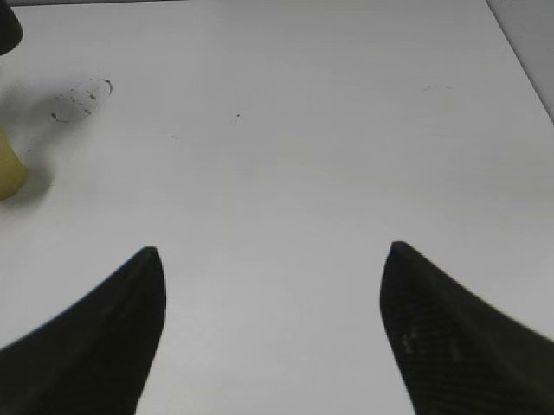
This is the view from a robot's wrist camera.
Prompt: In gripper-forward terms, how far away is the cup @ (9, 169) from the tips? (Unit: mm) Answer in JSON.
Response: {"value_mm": 285}

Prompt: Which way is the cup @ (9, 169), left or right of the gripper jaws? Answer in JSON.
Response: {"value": "left"}

